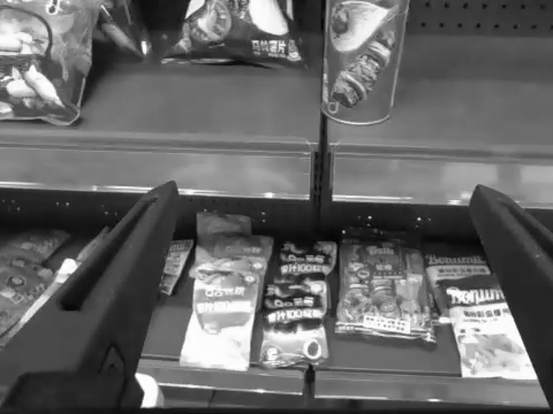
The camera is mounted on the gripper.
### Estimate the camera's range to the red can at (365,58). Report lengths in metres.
0.299

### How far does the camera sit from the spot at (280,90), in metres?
0.396

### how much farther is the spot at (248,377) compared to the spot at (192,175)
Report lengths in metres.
0.267

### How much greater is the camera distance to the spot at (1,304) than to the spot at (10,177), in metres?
0.357

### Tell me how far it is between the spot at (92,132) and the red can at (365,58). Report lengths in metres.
0.237

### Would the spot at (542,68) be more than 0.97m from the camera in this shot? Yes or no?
No.

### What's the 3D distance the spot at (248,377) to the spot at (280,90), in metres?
0.432

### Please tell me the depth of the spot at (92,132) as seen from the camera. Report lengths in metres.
0.335

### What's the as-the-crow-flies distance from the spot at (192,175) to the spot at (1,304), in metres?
0.608

